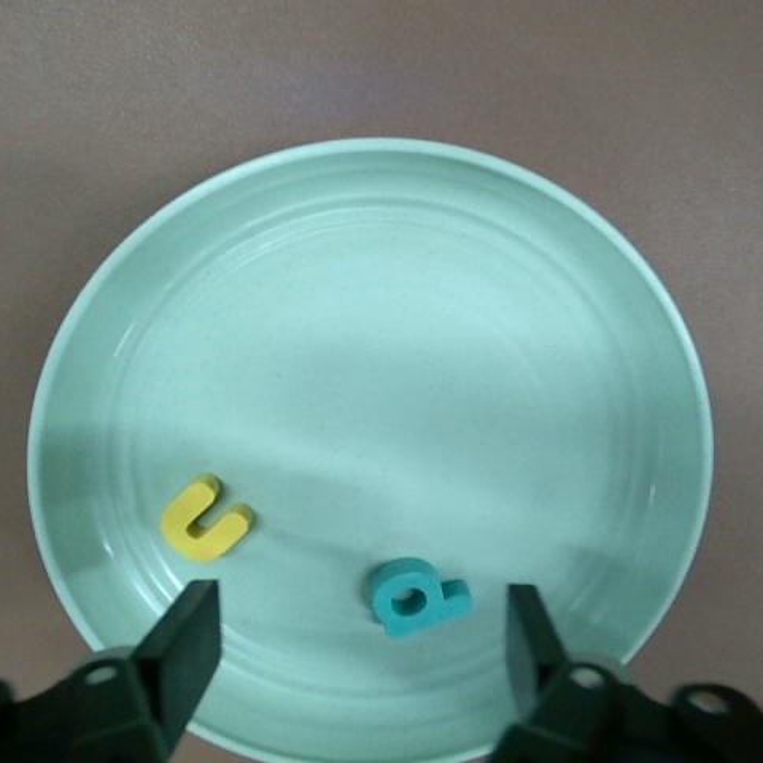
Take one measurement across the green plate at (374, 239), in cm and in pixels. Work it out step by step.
Actual span ~ 19.4 cm
Edges: (27, 450), (712, 450)
Apparent span = 712 - 27 = 685 px
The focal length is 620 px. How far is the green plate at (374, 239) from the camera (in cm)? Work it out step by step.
Depth = focal length * actual span / apparent span = 620 * 19.4 / 685 = 17.6 cm
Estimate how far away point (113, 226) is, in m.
0.18
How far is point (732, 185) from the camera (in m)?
0.19
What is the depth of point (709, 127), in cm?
18.7
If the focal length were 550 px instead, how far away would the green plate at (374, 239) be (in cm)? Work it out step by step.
Depth = focal length * actual span / apparent span = 550 * 19.4 / 685 = 15.6 cm
